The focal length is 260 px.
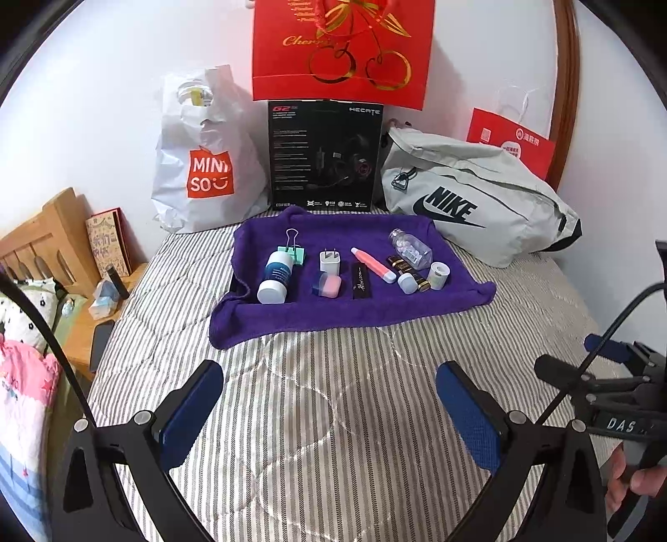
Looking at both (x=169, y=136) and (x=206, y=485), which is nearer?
(x=206, y=485)

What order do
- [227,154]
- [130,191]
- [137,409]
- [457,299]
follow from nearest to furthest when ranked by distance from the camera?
[137,409] < [457,299] < [227,154] < [130,191]

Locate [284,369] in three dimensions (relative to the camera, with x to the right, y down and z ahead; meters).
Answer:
(-0.050, 0.087, 0.267)

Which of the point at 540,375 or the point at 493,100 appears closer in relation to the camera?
the point at 540,375

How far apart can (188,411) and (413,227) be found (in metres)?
0.46

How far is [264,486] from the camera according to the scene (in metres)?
0.17

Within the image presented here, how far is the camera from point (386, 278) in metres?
0.36

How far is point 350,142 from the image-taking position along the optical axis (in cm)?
41.9

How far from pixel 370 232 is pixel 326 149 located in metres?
0.18

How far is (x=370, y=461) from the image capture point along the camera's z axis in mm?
196

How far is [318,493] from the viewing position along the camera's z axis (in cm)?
17.3

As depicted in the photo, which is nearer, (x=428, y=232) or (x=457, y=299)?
(x=457, y=299)

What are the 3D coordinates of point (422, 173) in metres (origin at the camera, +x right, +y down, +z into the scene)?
(0.182, -0.229, 0.445)

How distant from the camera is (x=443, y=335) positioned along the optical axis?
1.005ft

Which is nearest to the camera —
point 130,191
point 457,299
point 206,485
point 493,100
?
point 206,485

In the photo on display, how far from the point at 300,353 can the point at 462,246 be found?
14.15 inches

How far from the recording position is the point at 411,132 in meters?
0.41

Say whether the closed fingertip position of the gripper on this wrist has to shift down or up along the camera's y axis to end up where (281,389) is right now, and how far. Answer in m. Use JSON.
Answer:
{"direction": "down", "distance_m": 0.070}

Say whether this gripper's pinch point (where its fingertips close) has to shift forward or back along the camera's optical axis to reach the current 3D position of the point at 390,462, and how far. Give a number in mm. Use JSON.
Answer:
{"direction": "forward", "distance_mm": 64}

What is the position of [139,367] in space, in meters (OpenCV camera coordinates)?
(-0.240, 0.098, 0.247)

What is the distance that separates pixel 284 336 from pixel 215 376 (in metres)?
0.20

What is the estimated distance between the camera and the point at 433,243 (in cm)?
41.5

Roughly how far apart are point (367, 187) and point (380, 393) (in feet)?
1.31

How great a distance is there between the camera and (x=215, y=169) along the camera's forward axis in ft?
1.17

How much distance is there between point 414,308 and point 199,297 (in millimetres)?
296

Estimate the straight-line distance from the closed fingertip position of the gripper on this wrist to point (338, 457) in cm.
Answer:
13.9

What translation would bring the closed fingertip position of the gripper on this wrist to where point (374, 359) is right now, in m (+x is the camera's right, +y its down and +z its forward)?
(0.051, 0.045, 0.150)
